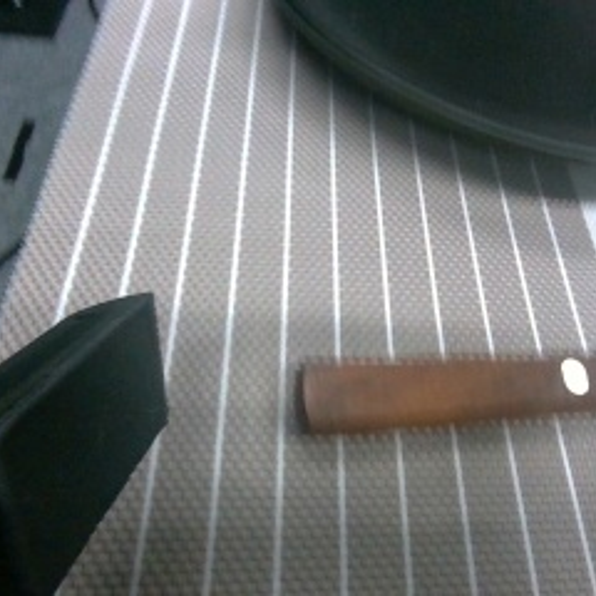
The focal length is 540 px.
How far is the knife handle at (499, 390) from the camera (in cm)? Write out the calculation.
Real size: about 1.3 cm
Edge pixels: (498, 357), (500, 417)
Size in the image = sqrt((500 - 498)^2 + (417 - 357)^2) = 60 px
Distance = focal length * real size / size in the image = 540 * 1.3 / 60 = 11.7 cm
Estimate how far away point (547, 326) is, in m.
0.140
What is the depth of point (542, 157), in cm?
17.4
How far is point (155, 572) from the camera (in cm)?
9.9
